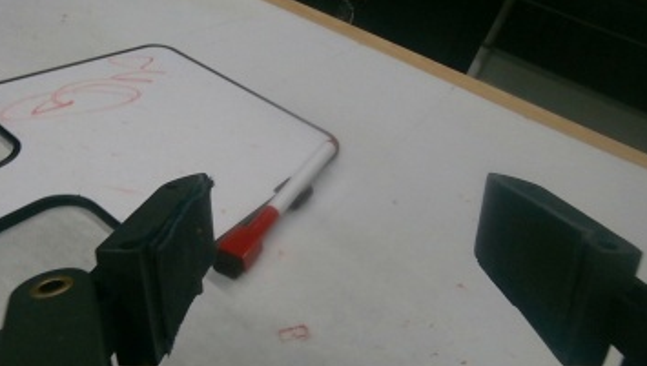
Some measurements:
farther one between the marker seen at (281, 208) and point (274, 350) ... The marker seen at (281, 208)
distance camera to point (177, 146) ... 25.2 centimetres
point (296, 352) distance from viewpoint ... 17.2 centimetres
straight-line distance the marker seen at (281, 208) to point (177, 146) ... 8.2 centimetres
